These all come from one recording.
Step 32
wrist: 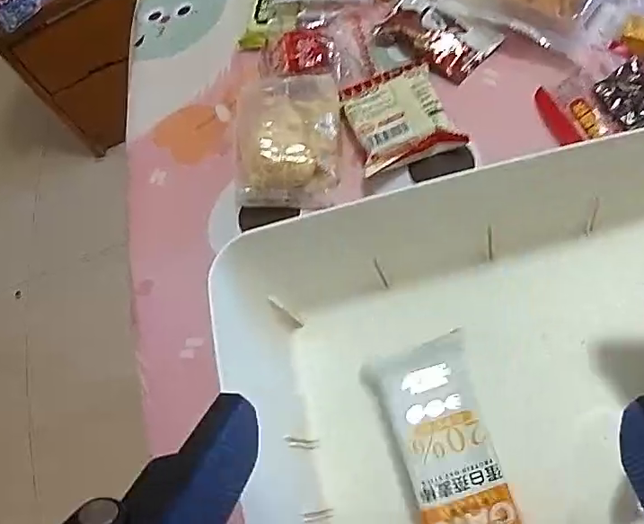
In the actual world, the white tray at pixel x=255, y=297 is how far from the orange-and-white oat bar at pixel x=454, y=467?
about 0.125m
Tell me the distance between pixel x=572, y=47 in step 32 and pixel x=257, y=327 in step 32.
about 0.267m
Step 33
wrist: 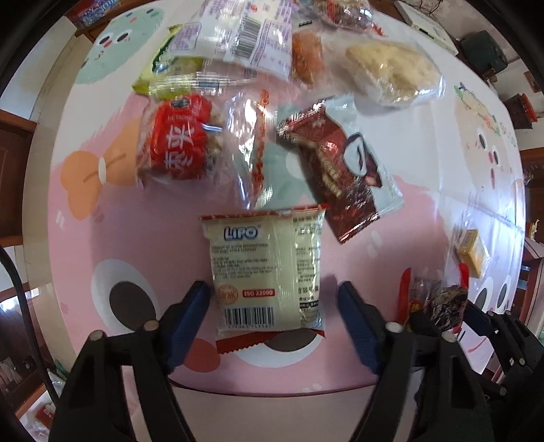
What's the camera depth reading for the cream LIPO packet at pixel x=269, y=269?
about 0.095m
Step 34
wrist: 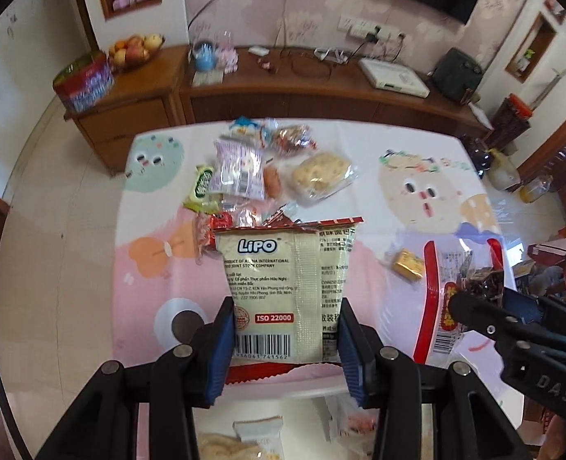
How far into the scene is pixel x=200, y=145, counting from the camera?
about 0.361m
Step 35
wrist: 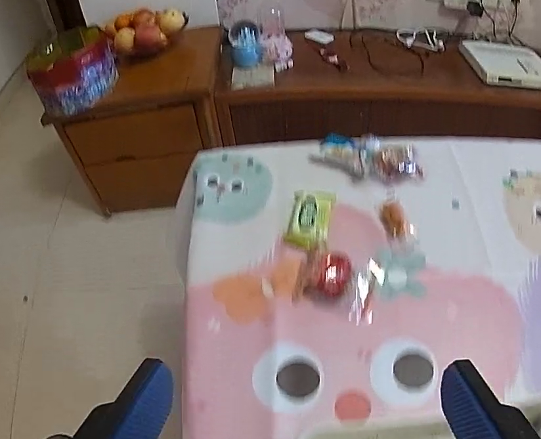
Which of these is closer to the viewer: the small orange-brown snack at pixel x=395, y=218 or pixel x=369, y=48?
the small orange-brown snack at pixel x=395, y=218
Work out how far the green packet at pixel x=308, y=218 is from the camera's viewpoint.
about 0.444m
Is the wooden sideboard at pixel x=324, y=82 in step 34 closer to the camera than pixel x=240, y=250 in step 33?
no
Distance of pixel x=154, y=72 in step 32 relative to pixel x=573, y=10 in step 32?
about 0.333m
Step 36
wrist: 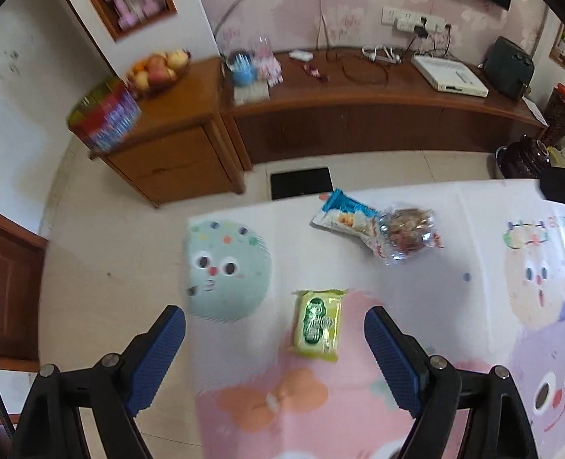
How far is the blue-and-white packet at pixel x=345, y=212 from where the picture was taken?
about 0.257m
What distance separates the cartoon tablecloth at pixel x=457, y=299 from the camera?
about 0.222m
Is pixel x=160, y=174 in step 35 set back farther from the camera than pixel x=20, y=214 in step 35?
no
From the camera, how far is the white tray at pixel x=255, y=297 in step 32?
about 0.270m
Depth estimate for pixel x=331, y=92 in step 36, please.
about 0.780m
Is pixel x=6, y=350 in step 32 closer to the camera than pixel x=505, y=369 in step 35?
no
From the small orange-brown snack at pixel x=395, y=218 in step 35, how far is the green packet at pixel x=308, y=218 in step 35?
about 0.099m
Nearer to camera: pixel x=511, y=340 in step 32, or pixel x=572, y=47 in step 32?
pixel x=511, y=340 in step 32
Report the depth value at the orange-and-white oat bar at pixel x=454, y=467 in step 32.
about 0.241m
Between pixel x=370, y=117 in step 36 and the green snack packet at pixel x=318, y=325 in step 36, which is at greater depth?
pixel x=370, y=117 in step 36
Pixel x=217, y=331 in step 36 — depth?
about 0.241m
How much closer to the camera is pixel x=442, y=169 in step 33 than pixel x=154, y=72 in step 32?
0.331m
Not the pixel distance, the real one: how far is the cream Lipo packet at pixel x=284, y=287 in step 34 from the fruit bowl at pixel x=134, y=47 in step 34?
about 1.096m
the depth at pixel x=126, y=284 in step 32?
about 1.180m
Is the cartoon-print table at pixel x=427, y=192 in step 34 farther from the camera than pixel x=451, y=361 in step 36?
yes
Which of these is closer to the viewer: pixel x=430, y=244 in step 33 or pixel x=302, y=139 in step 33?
pixel x=302, y=139 in step 33
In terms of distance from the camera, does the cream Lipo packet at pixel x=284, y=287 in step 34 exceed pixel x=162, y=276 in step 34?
no
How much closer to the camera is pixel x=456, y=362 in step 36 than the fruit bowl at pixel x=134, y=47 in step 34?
0.468m
